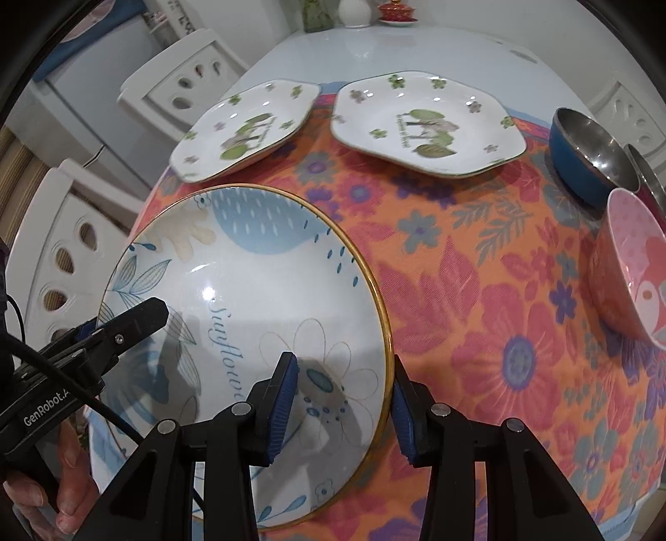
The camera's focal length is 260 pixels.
What distance separates the floral tablecloth at (478, 291) from the camera (centimetres)? Just the number.
15.8
What distance separates the spot at pixel (225, 156) from the camera (centimetres)? Just the number.
24.7
What distance separates the spot at pixel (369, 261) from the camera (centimetres)? Just the number.
17.9
What distance separates the spot at pixel (195, 248) from the camera (centimetres)? Just the number.
14.9
What distance separates the spot at pixel (368, 328) from the camera (centimetres)? Just the number.
10.9
What distance separates the spot at pixel (228, 287) from the camera (centimetres)? Just the number.
14.4
Is it the spot at pixel (447, 156) or the spot at pixel (486, 310) that's closer to the camera?
spot at pixel (486, 310)
